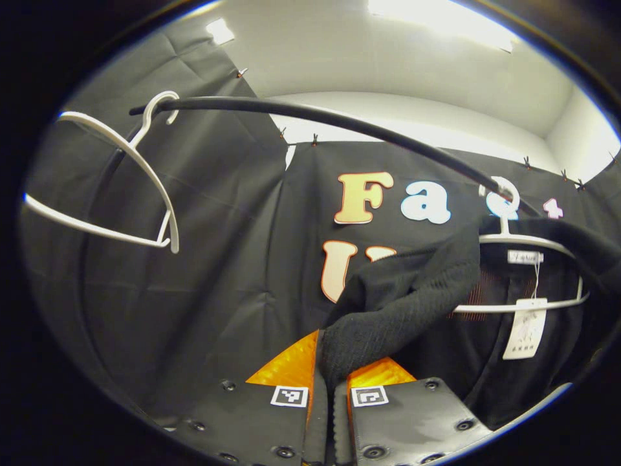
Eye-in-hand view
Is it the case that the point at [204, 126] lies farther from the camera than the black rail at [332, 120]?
yep
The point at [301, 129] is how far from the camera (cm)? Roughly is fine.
130 cm
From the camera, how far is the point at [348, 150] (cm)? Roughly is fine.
112 cm
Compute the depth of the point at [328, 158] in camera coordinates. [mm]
1139 mm
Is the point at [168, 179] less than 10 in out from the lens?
nope
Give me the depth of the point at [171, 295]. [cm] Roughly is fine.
53 cm
